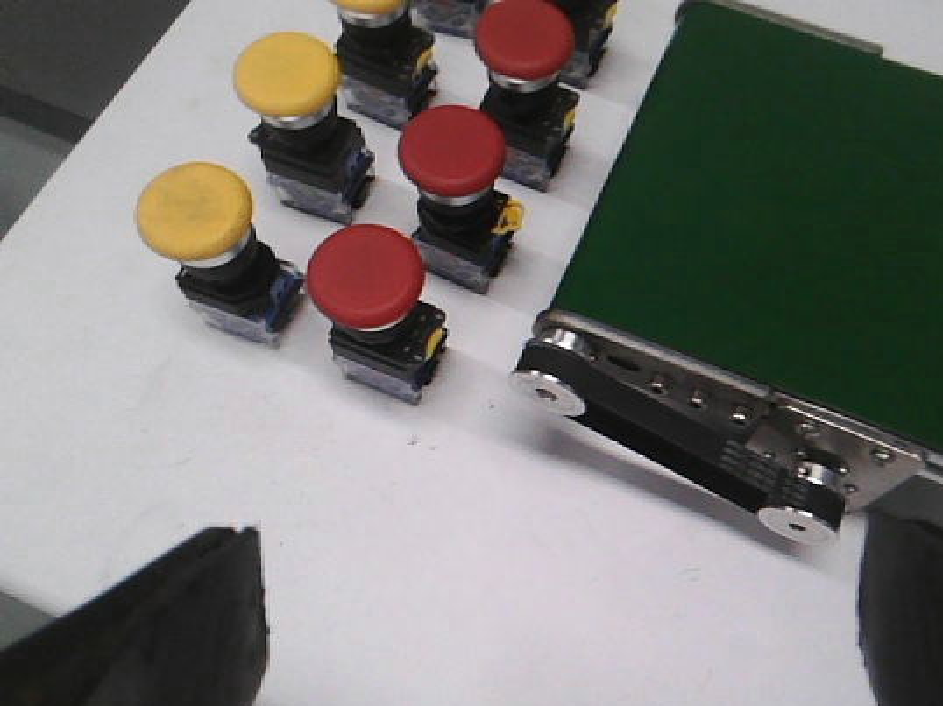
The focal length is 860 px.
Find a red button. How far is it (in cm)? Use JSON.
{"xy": [368, 267], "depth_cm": 28.3}
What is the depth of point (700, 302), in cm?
28.5
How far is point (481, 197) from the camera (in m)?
0.313
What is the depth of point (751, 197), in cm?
30.3
